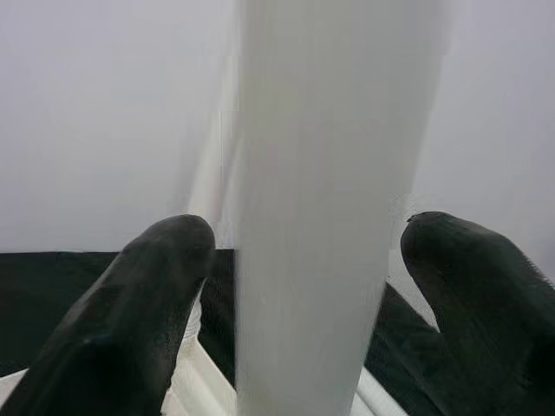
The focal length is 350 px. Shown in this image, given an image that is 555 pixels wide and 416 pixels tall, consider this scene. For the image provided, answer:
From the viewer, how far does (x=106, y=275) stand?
6.9 cm

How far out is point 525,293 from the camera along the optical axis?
6.1 centimetres

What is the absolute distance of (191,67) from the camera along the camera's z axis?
43.9 centimetres

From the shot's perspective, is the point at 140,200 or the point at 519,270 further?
the point at 140,200

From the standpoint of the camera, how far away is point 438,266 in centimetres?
8.2

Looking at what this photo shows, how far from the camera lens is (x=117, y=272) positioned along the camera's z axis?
0.218 ft

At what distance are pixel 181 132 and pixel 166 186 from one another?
7.8 cm

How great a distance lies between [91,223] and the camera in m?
0.46

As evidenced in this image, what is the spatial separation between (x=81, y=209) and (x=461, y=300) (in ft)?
1.56

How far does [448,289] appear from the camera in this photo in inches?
3.07

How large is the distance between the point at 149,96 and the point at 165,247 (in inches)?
16.29

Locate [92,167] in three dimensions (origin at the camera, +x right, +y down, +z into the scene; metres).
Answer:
(-0.233, -0.048, 0.436)

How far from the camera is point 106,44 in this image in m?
0.40

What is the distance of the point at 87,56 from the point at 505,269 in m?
0.46

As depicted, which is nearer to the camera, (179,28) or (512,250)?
(512,250)

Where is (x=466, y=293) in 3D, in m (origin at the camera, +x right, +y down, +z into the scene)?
(0.038, 0.018, 0.072)

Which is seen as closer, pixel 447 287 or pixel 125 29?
pixel 447 287
